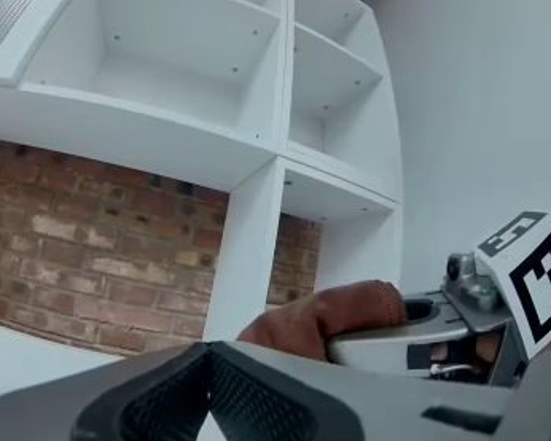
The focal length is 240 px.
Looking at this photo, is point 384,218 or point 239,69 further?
point 239,69

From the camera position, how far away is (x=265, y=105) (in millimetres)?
420

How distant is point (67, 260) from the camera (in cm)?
42.2

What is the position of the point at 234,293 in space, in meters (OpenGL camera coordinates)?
(-0.066, -0.126, -0.398)

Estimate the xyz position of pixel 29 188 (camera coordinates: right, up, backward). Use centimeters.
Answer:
(-58.8, 8.6, -38.8)

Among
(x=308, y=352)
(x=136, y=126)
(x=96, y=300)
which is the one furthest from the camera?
(x=96, y=300)

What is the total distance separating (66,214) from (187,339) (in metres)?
0.44

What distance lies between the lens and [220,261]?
19.95 inches

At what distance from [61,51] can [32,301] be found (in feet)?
1.84

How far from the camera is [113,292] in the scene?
468 mm

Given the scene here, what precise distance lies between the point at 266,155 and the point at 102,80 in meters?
0.49

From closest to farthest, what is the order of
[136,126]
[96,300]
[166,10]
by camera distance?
[136,126] → [166,10] → [96,300]

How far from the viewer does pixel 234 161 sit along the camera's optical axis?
1.329 feet

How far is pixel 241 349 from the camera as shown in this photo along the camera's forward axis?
0.323ft

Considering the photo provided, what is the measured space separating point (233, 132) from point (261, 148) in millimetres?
49

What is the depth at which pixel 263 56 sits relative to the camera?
48.0cm

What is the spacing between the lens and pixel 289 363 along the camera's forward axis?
3.50 inches

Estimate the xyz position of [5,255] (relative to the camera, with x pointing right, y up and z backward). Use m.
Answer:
(-0.631, -0.085, -0.340)

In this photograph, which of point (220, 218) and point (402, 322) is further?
point (220, 218)

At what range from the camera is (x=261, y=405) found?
71 mm

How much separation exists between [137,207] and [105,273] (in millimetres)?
181

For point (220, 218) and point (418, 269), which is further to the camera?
point (418, 269)

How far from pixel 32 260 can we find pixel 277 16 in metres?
0.79
